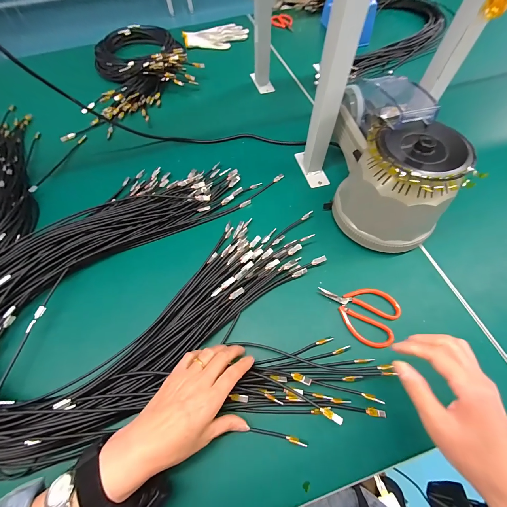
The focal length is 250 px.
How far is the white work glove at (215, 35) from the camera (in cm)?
76.2
